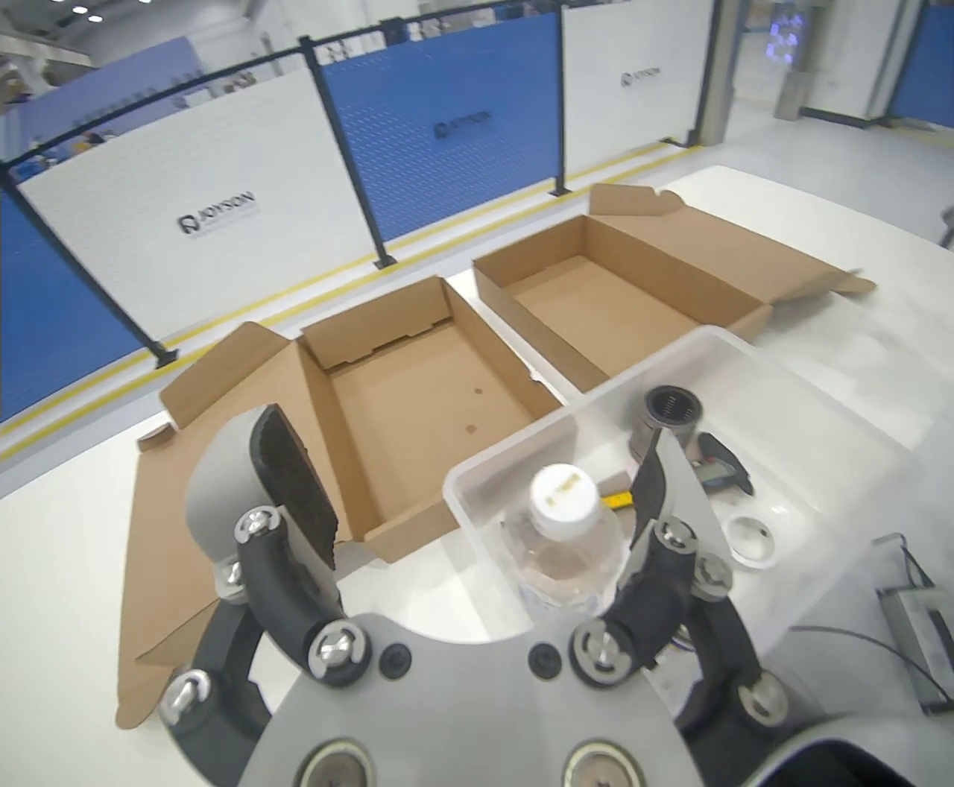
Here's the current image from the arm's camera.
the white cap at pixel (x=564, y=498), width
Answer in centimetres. ~3.0 cm
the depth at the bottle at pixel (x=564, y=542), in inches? ~6.5 in
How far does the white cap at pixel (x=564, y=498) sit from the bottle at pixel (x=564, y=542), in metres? ~0.023 m
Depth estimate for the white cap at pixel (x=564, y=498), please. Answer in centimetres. ~15.7 cm
